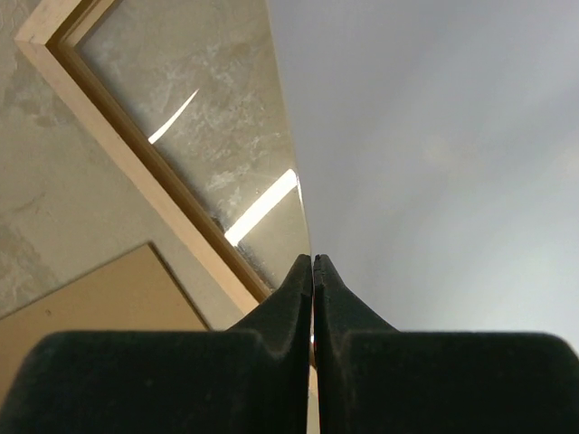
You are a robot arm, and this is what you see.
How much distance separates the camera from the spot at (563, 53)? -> 7 inches
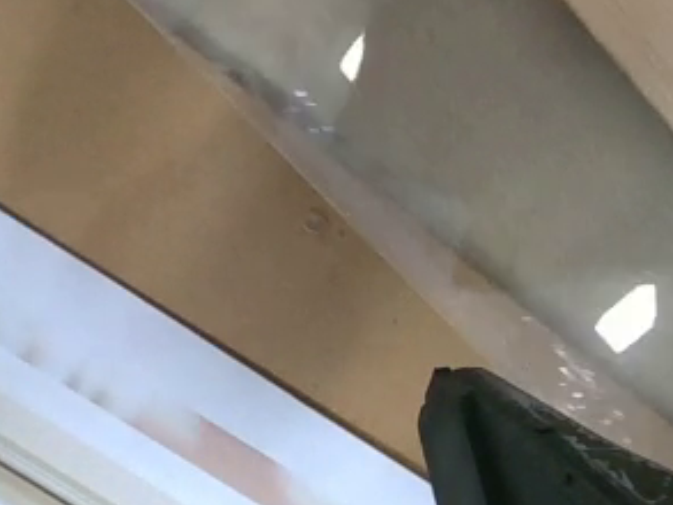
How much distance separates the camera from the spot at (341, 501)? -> 8 inches
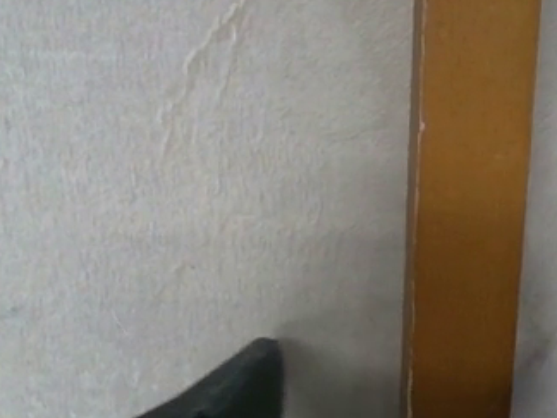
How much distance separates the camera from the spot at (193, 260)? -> 6 inches
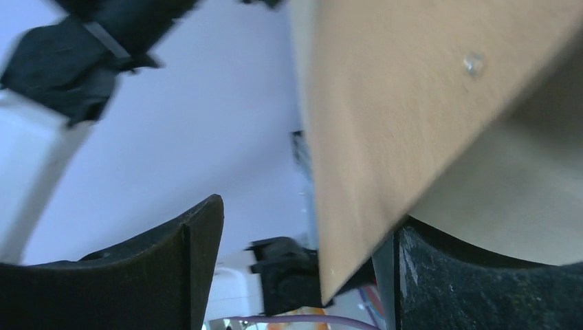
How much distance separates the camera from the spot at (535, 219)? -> 6 inches
